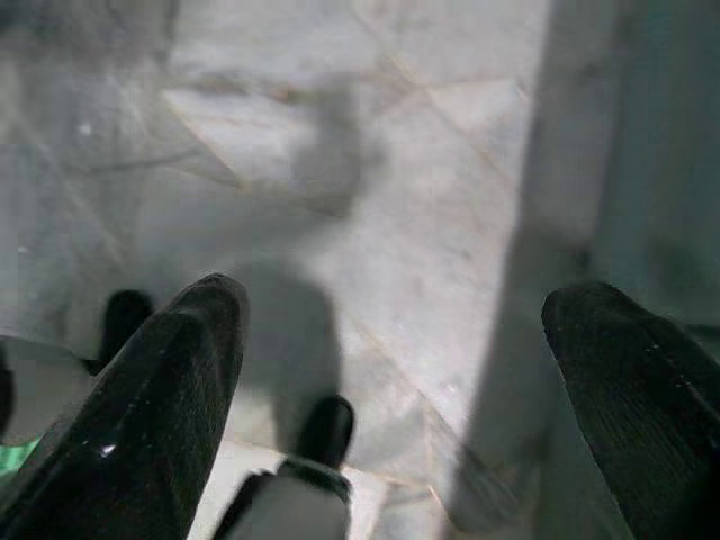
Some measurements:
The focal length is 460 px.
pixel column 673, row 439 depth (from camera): 0.06m
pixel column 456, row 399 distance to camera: 0.67m
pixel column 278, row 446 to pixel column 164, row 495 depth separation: 0.60m
